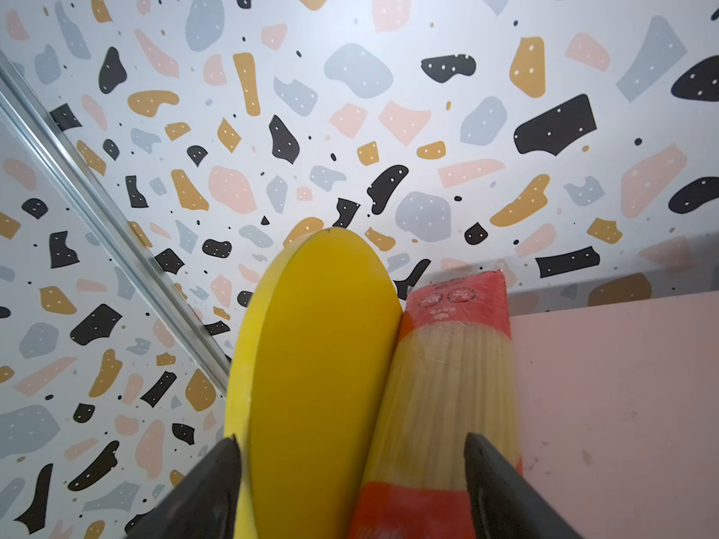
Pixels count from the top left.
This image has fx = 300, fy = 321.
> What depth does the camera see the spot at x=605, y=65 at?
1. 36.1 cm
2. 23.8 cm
2
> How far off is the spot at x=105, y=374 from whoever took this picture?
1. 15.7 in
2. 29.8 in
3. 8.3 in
1
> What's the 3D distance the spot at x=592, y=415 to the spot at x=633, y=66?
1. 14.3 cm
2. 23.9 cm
2
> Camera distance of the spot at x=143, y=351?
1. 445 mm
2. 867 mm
1
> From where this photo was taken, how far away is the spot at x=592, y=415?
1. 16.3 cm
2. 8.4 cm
1
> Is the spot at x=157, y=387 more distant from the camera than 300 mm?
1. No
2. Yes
2
